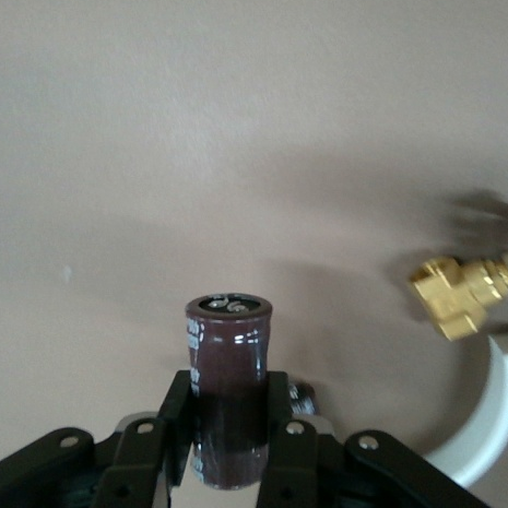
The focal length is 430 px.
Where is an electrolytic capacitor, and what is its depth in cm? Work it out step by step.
Pixel: (229, 378)
Endpoints: (192, 391), (266, 391)
Size in the image = 266 - 192 = 74 px
Real size ≈ 2.5 cm
Depth = focal length × real size / size in the image = 430 × 2.5 / 74 = 14.5 cm
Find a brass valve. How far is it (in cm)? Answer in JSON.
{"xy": [471, 294], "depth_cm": 19.8}
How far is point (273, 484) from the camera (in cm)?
8.8
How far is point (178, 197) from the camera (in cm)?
23.9
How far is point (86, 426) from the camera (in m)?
0.284
